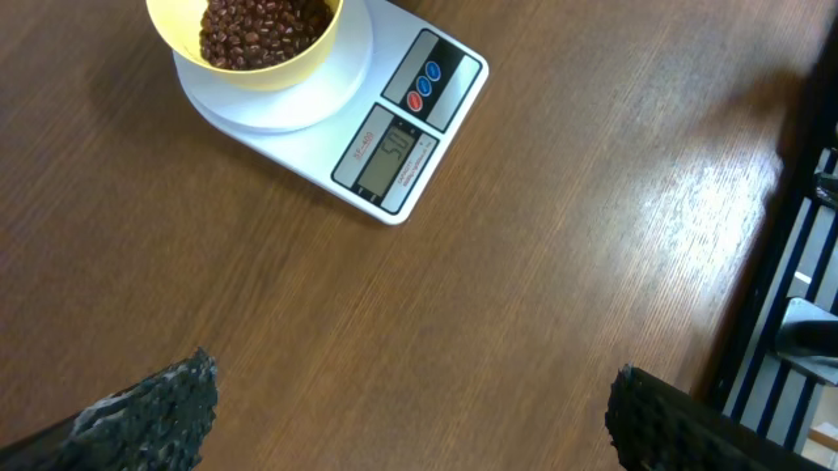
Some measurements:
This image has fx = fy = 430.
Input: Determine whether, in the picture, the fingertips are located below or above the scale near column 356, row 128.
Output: The fingertips appear below the scale near column 356, row 128 in the picture.
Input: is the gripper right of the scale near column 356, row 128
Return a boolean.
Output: true
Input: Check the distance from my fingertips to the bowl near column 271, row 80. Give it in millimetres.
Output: About 235 millimetres straight-line.
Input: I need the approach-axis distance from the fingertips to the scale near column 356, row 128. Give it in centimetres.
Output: Looks like 24.3 centimetres.
